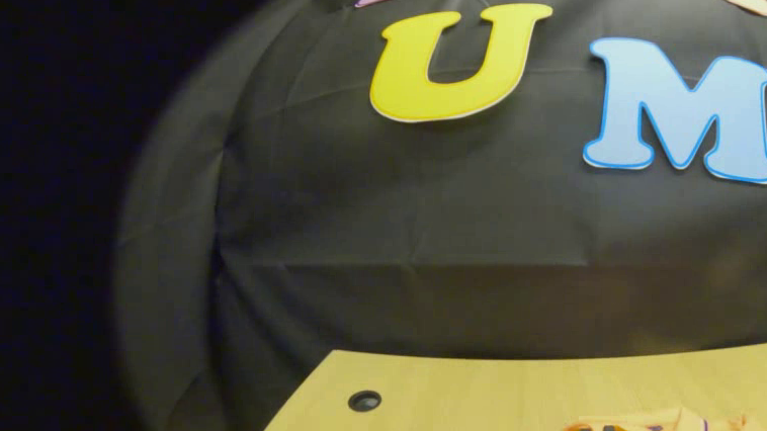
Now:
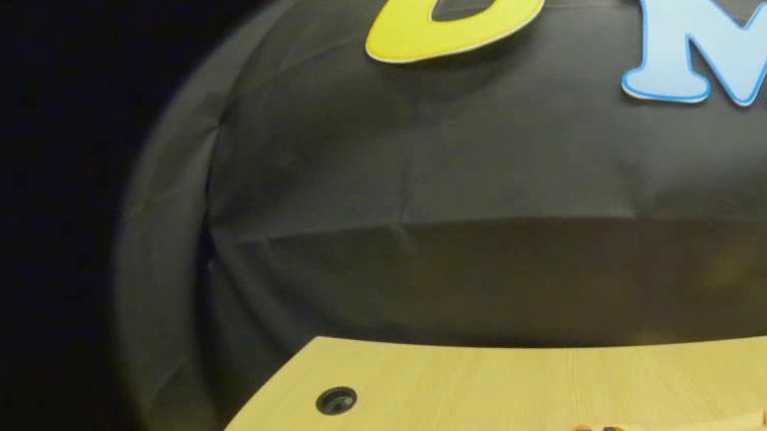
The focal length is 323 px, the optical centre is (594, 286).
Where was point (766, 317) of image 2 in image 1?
[698, 335]
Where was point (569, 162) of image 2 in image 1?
[539, 221]
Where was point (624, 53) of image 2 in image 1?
[588, 121]
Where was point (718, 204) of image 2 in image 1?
[654, 251]
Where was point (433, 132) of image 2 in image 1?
[435, 191]
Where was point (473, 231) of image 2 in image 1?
[467, 271]
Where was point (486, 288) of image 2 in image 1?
[476, 314]
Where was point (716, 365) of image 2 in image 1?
[651, 373]
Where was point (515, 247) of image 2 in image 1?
[499, 284]
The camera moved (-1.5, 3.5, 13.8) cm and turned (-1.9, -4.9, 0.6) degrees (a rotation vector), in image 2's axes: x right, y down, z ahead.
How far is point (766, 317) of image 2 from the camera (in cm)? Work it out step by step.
In image 1: (698, 335)
Lens distortion: too large to triangulate
Estimated depth: about 47.2 cm
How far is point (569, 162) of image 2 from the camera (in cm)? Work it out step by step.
In image 1: (539, 221)
Lens distortion: too large to triangulate
Estimated depth: about 35.2 cm
